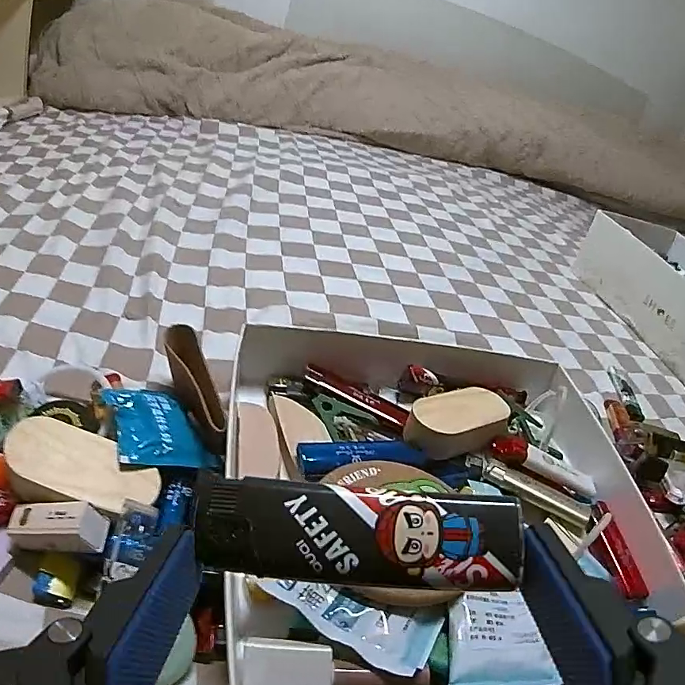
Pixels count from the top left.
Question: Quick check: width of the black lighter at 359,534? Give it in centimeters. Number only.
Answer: 2

